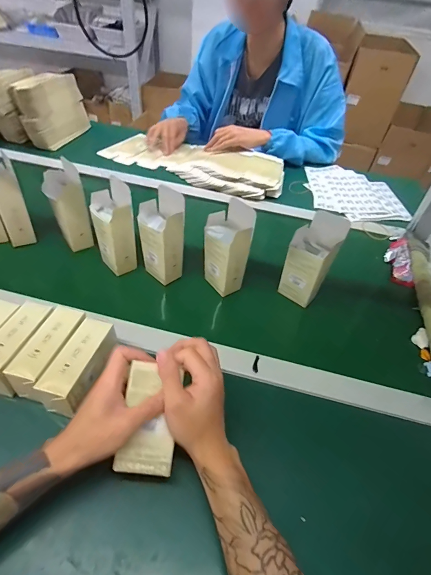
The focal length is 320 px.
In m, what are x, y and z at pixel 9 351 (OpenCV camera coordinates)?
(-0.248, 0.078, 0.392)

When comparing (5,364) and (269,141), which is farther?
(269,141)

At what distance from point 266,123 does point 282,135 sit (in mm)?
168

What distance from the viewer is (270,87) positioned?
0.971 m

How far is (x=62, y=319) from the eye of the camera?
43.1cm

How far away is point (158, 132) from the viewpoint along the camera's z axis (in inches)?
35.92

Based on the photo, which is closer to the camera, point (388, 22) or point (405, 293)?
point (405, 293)

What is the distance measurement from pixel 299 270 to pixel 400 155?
177.4 cm

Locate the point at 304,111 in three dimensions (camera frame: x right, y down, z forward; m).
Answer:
(0.260, -0.512, 0.945)

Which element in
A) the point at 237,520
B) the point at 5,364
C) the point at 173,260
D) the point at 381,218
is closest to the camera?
the point at 237,520

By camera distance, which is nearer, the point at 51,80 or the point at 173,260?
the point at 173,260

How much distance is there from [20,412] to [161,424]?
13.86 inches

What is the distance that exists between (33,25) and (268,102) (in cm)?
212.2

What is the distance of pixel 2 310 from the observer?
43.5 cm

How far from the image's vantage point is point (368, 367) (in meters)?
0.522

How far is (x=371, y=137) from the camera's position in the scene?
1.903m

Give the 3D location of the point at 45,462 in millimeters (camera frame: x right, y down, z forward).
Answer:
(-158, 163, 302)

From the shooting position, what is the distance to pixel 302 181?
87.5cm

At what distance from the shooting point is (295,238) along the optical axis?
514 millimetres

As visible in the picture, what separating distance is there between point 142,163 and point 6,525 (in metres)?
0.795

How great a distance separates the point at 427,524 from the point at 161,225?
49.3cm

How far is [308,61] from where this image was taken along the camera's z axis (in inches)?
35.34

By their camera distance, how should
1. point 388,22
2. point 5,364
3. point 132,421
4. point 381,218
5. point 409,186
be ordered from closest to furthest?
point 132,421 → point 5,364 → point 381,218 → point 409,186 → point 388,22
